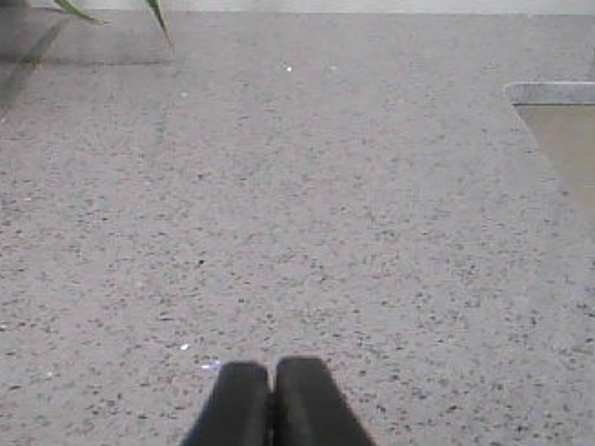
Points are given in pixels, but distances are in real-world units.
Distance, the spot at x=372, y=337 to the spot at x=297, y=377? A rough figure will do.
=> roughly 21cm
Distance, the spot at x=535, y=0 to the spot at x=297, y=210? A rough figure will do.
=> roughly 41cm
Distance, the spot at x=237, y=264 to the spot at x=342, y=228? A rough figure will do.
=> roughly 6cm
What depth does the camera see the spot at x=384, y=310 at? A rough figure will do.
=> roughly 33cm
